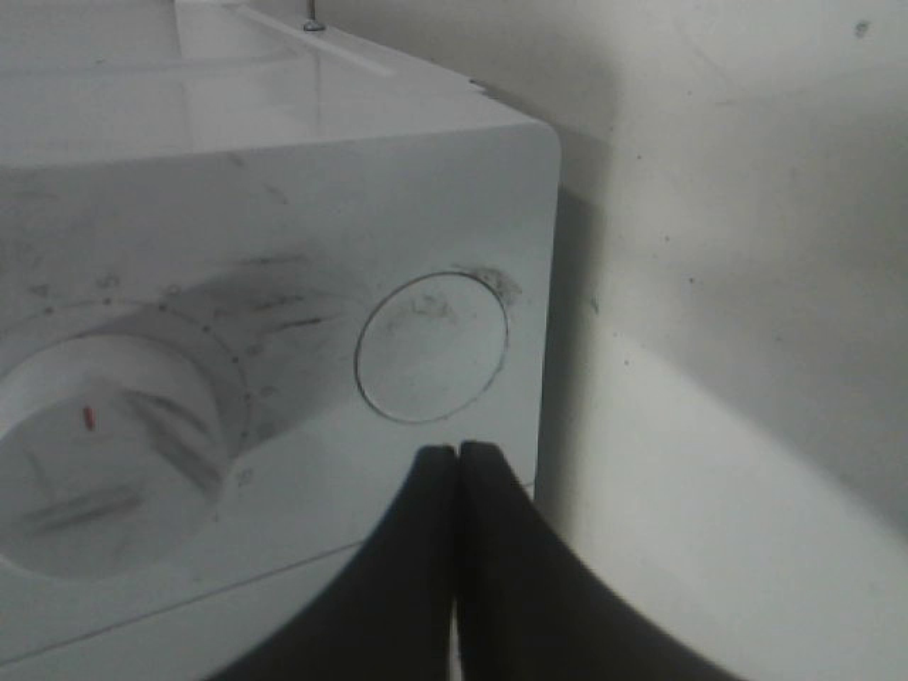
width (the flat round button) (millimeters): 36
